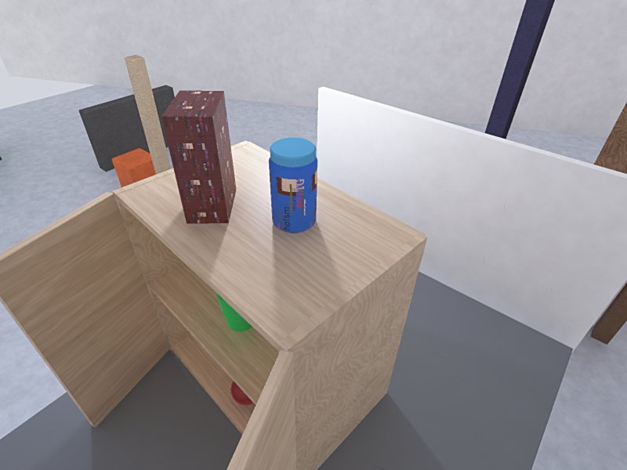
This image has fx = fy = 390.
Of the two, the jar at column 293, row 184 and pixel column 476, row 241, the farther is pixel column 476, row 241.
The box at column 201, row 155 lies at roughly five hundred nineteen millimetres from the camera.
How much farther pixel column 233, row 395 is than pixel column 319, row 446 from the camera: one hundred fifteen millimetres.
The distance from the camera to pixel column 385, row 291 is five hundred fifty-four millimetres.
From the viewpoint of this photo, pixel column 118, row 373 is seven hundred ninety-six millimetres away.
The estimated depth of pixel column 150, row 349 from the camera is eight hundred sixty-five millimetres.
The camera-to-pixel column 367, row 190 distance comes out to one thousand one hundred seventy-seven millimetres.
